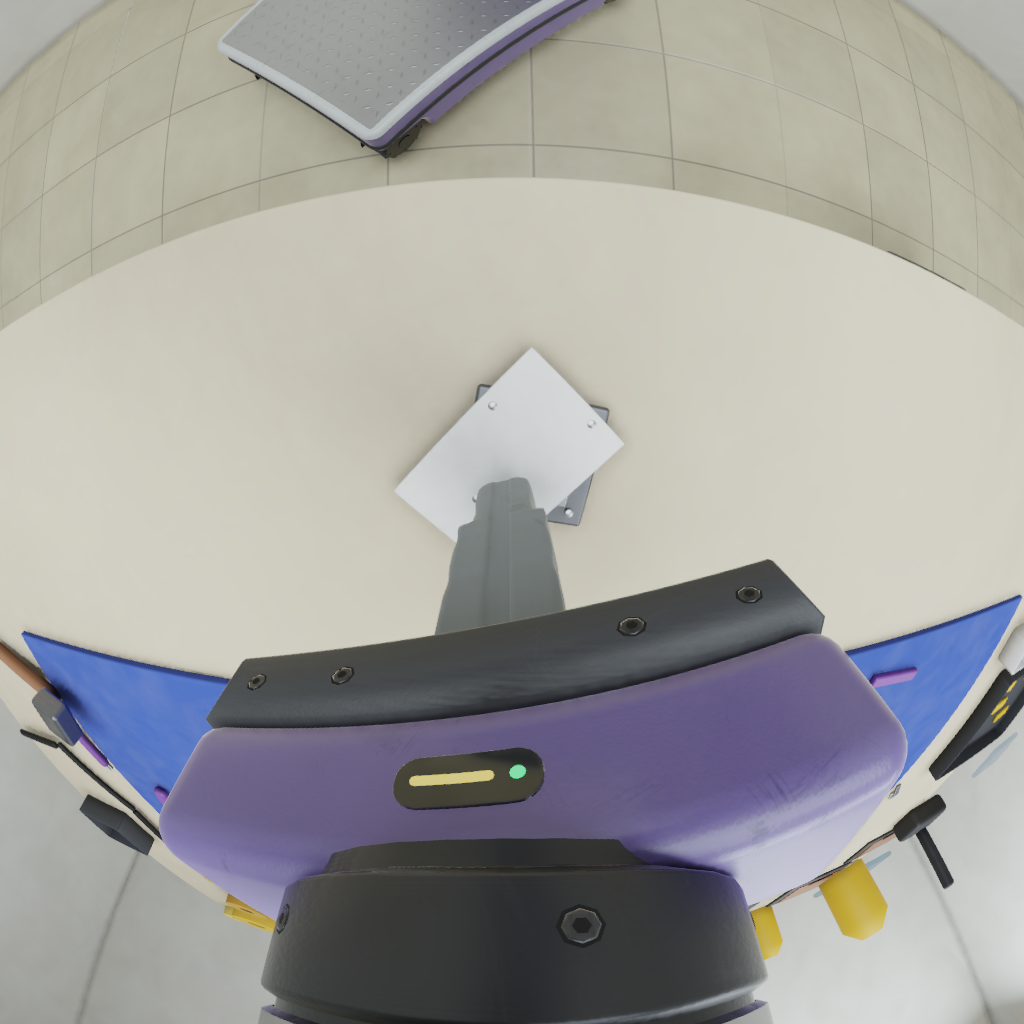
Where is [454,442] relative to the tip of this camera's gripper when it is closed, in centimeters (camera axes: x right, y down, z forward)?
(-2.4, -2.8, 0.5)

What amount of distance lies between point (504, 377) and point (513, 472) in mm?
43

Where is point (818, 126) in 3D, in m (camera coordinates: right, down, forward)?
(0.764, -0.960, 0.604)

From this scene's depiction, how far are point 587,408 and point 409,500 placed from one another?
0.091 metres

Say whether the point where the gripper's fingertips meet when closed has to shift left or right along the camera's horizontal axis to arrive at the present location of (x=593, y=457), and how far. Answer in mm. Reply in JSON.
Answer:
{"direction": "right", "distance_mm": 38}

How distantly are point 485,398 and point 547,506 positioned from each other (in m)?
0.058

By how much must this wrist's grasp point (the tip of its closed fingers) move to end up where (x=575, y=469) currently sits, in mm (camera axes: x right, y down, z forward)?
(30, -17, 12)

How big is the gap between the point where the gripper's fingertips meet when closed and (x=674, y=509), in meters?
0.089

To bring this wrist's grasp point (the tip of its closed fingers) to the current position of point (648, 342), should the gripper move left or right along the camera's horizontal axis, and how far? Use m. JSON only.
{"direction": "right", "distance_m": 0.062}

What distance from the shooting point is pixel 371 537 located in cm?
21.8

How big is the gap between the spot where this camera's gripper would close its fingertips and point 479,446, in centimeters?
3.0

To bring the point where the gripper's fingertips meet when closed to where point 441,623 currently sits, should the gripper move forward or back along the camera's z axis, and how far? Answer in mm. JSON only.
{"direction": "back", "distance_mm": 87}

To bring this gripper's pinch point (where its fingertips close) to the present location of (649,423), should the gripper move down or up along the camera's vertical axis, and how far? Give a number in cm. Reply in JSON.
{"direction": "up", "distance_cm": 3.9}

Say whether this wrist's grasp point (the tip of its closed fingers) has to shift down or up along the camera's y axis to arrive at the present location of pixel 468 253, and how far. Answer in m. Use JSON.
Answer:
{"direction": "up", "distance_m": 0.106}

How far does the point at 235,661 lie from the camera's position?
25.7cm

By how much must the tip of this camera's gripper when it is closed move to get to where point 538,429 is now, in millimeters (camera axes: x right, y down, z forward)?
(13, -34, 4)

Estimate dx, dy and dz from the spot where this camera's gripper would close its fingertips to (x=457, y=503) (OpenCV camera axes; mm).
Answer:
(-24, -2, 18)

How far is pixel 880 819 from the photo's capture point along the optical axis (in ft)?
1.808

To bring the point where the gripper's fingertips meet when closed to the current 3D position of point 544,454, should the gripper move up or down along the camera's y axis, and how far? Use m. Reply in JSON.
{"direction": "up", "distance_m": 0.023}

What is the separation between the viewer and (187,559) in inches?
8.72
